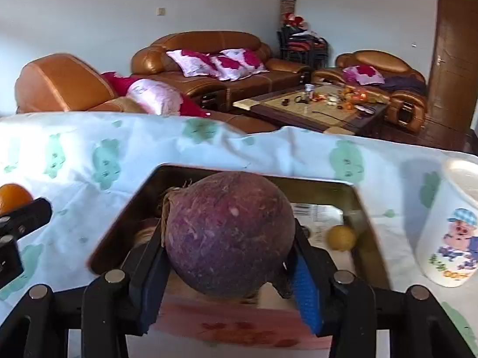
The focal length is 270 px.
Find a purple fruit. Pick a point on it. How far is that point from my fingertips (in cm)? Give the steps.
Where the fingertips would meet: pixel (228, 229), depth ≈ 12.9 cm
Purple fruit: pixel (229, 226), depth ≈ 8.2 cm
Forward = object depth - fingertip depth = 8.2 - 12.9 = -4.7 cm
Right of the fingertips ≈ 0.0 cm
Down from the fingertips ≈ -1.5 cm
Distance = √(forward² + right² + down²) = √((-4.7)² + 0.0² + (-1.5)²) = 4.9 cm
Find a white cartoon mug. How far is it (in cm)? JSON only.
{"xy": [446, 251], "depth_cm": 16.2}
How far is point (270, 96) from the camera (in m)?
1.897
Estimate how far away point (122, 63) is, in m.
2.467
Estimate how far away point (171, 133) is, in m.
0.311
